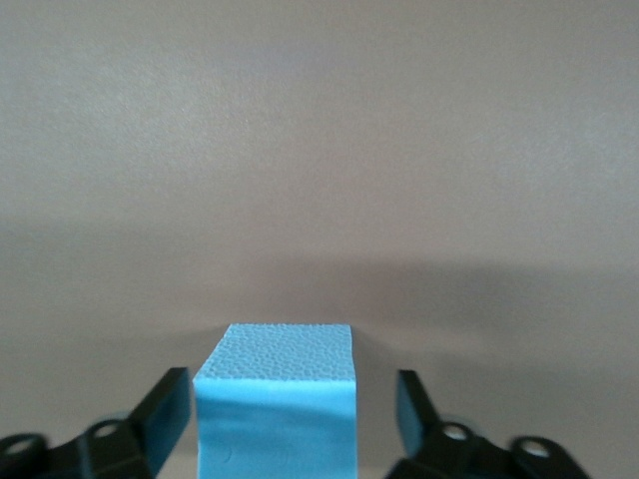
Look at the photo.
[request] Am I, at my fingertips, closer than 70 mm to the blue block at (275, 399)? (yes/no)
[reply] Yes.
